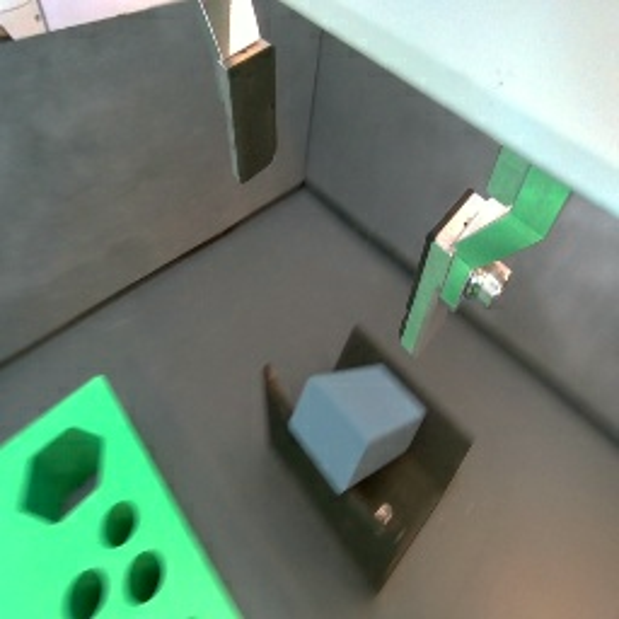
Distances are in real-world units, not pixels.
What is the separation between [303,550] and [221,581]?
0.194ft

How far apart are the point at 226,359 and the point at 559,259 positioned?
32.5 cm

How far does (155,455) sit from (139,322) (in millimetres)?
123

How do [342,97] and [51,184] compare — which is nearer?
[51,184]

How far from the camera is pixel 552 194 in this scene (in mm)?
84

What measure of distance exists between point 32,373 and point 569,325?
1.638 ft

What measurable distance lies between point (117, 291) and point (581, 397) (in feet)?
1.497

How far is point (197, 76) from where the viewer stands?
44.9 cm

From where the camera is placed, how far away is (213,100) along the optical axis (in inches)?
18.08

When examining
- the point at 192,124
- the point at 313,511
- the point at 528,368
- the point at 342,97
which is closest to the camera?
the point at 313,511

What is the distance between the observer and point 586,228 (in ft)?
1.136

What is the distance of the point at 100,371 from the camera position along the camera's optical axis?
1.163 feet

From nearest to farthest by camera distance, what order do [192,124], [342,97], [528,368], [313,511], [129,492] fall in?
1. [129,492]
2. [313,511]
3. [528,368]
4. [192,124]
5. [342,97]

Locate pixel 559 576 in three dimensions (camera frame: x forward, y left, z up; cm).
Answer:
(26.4, -18.1, -14.0)

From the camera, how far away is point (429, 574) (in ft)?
0.866

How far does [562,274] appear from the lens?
0.352 m

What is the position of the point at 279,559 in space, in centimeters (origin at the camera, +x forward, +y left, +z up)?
(26.8, 1.6, -13.2)

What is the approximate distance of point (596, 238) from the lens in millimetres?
342

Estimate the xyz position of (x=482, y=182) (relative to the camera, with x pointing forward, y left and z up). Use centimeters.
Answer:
(39.9, -19.1, 10.3)

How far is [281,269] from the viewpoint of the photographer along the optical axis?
1.434 feet

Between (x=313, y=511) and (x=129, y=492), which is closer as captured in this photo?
(x=129, y=492)

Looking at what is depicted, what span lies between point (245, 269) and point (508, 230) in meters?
0.362

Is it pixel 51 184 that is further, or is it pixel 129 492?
pixel 51 184
